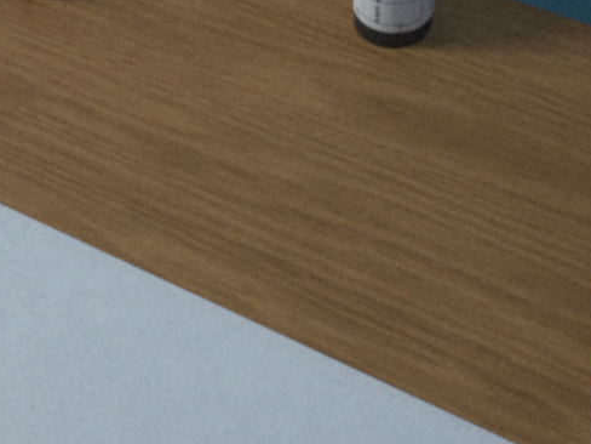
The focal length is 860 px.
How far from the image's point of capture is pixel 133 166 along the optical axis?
0.555 metres

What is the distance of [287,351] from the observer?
0.478 m

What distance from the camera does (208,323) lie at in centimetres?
49.1

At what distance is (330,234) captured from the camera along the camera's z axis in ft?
1.697

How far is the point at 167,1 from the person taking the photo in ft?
2.101

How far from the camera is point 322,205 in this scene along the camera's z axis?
1.738ft

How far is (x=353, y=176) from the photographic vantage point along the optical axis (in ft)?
1.775

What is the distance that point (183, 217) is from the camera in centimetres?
53.0
